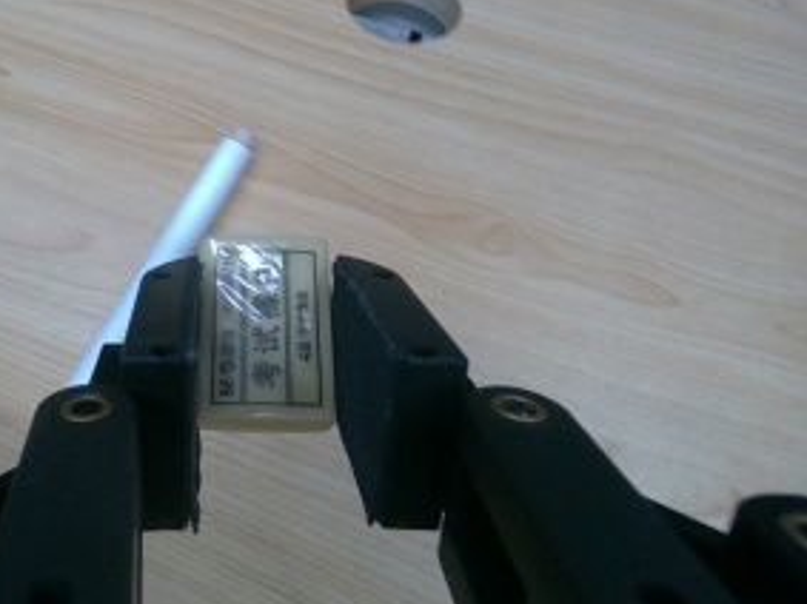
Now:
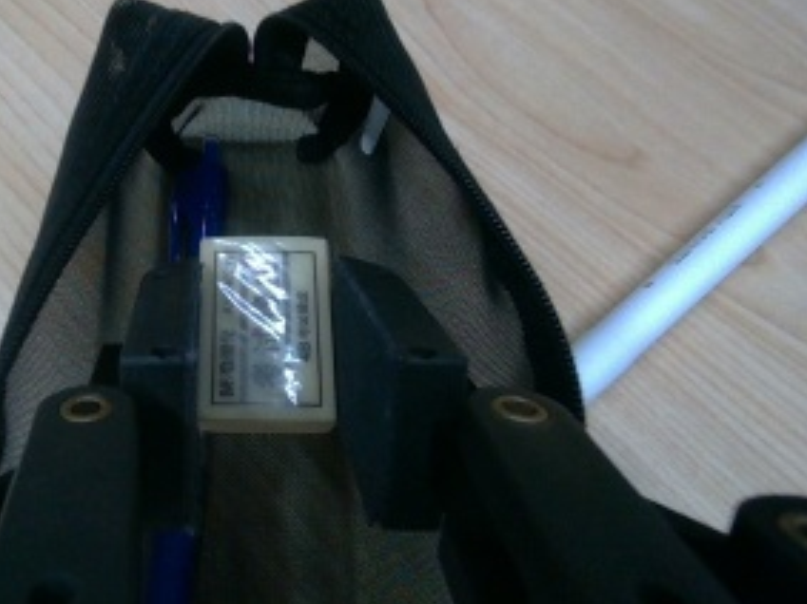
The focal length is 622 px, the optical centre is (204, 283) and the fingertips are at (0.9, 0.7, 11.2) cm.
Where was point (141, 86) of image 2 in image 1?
out of view
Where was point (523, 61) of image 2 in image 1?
out of view
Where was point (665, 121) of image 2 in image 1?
[103, 201]
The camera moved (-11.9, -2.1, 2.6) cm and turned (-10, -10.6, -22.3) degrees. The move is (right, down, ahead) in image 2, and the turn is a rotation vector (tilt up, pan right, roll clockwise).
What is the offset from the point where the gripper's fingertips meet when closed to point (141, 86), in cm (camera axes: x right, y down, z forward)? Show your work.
Match in image 1: out of view, so can't triangulate
Depth ~ 12.1 cm
Right of the camera = (x - centre x) * depth / focal length = (141 - 204) * 12.1 / 622 = -1.2 cm
Down from the camera = (y - centre y) * depth / focal length = (86 - 283) * 12.1 / 622 = -3.8 cm
From the fingertips = (right, down, depth) - fingertips = (-1.2, -3.8, 12.1) - (0.9, 0.7, 11.2) = (-2.1, -4.5, 0.9) cm
If I closed now, would that point be between the fingertips? no
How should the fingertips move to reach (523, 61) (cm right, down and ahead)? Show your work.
Match in image 1: out of view, so can't triangulate
Depth ~ 20.1 cm
Right of the camera ~ 10.4 cm
Down from the camera ~ -7.3 cm
From the fingertips = (right, down, depth) - fingertips = (10.4, -7.3, 20.1) - (0.9, 0.7, 11.2) = (9.5, -8.0, 8.9) cm
If I closed now, would that point be between the fingertips? no
